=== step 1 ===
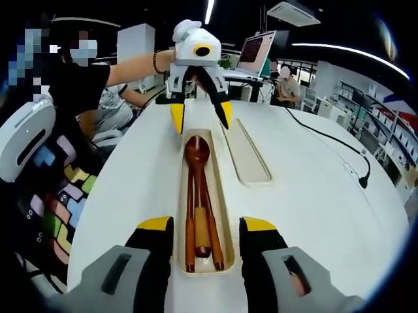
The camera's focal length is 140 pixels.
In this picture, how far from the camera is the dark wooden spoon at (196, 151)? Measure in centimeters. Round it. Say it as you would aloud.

twenty-one centimetres

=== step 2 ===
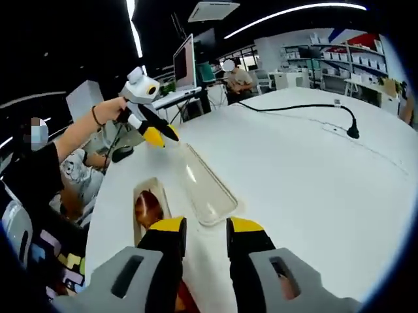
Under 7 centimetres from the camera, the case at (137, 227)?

nope

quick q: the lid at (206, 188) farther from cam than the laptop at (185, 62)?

nope

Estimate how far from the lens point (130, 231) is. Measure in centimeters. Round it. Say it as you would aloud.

sixteen centimetres

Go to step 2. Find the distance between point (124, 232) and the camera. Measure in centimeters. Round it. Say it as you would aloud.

sixteen centimetres

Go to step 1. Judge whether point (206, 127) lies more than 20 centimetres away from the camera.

yep

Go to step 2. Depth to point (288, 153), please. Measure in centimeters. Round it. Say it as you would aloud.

twenty-two centimetres

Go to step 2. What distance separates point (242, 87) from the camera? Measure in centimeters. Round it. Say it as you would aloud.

two hundred three centimetres

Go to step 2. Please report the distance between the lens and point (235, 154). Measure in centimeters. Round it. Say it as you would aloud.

twenty-six centimetres

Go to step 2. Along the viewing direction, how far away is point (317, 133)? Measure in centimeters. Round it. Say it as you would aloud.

twenty-three centimetres

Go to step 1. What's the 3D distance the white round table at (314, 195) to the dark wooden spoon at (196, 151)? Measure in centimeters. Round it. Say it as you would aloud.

twenty-one centimetres

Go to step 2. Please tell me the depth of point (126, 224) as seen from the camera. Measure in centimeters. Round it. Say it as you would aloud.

eighteen centimetres

